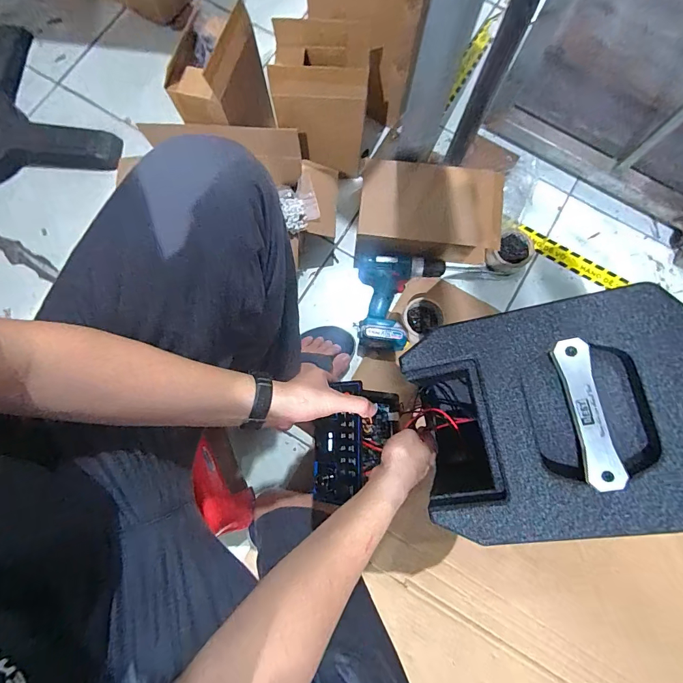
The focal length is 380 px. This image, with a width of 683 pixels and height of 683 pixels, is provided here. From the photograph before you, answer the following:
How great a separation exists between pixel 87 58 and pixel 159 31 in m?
0.194

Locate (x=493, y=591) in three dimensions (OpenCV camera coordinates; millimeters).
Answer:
(287, 472, 711)

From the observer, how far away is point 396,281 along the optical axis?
2.656ft

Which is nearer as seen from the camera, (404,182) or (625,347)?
(625,347)

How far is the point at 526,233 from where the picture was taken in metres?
0.836

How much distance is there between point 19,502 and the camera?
0.269 m

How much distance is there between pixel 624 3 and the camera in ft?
3.028

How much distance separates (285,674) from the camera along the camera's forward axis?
0.277 metres

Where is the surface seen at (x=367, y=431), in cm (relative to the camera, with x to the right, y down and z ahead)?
(4.0, 13.7, 57.4)

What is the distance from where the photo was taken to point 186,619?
36.8 centimetres

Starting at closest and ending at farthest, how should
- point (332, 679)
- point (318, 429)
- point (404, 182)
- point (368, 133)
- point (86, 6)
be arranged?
1. point (332, 679)
2. point (318, 429)
3. point (404, 182)
4. point (368, 133)
5. point (86, 6)

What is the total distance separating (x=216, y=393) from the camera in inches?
14.77

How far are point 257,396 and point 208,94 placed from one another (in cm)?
56.1

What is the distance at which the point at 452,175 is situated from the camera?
75.6 centimetres

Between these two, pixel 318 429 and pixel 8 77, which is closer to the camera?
pixel 318 429

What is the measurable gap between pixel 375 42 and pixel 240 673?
37.47 inches

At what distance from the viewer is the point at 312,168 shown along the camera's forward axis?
78.5cm

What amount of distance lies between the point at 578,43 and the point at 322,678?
1.336 m

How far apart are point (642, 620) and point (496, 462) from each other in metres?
0.632

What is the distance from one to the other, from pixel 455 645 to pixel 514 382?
582 millimetres

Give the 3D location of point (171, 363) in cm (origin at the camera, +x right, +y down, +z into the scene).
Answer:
(-16.1, 2.0, 35.9)

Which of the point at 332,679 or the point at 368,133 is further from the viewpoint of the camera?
the point at 368,133

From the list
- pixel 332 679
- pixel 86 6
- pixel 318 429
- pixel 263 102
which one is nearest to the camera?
pixel 332 679
